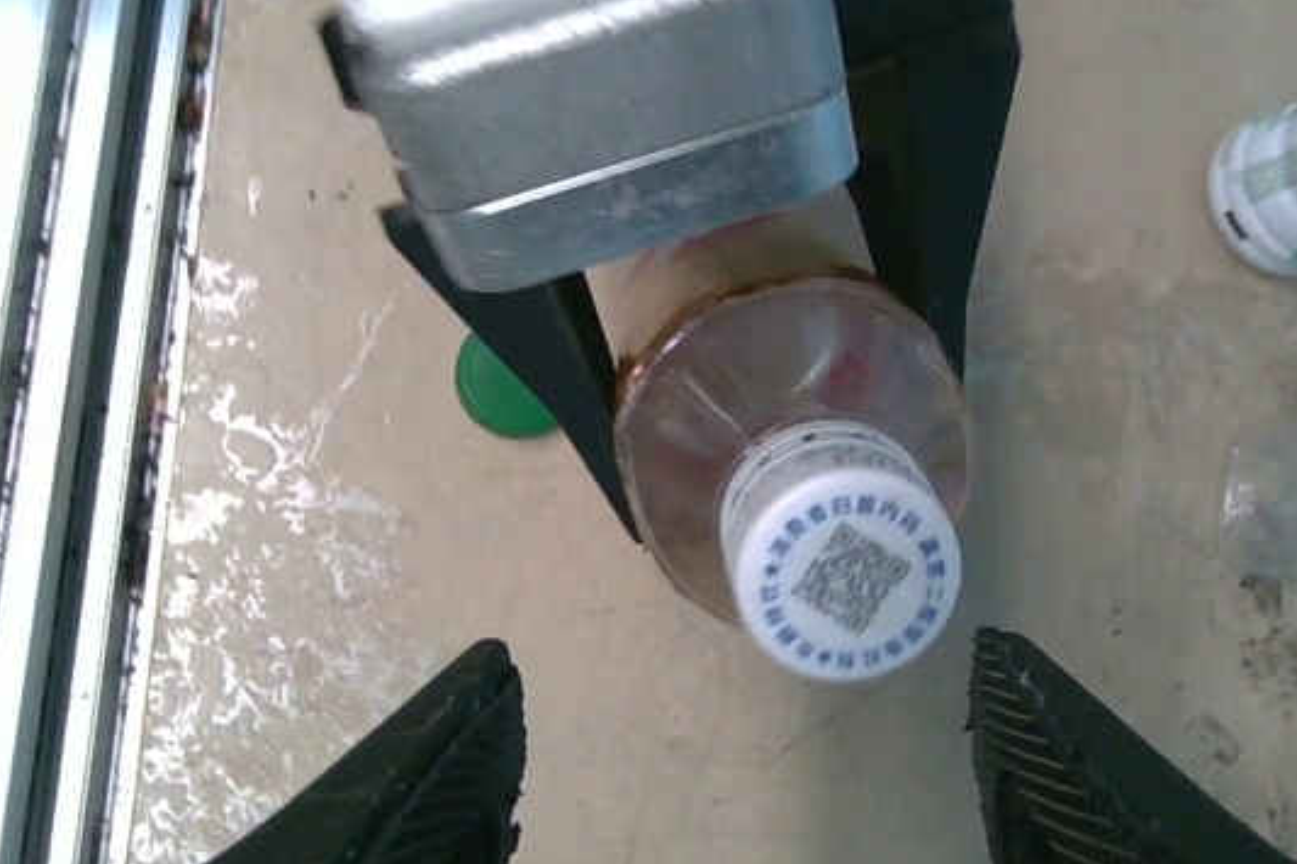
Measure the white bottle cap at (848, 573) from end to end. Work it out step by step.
Physical size ≈ 3.4 cm
Endpoints: (804, 425), (878, 675)
Size in the image = sqrt((878 - 804)^2 + (675 - 425)^2) = 261 px
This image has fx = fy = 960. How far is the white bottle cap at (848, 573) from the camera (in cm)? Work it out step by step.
Distance from the camera = focal length * physical size / size in the image = 960 * 3.4 / 261 = 12.5 cm
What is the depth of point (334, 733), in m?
0.27
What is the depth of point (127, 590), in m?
0.26
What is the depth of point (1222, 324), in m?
0.38
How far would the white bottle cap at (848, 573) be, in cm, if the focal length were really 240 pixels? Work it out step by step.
Distance from the camera = focal length * physical size / size in the image = 240 * 3.4 / 261 = 3.1 cm
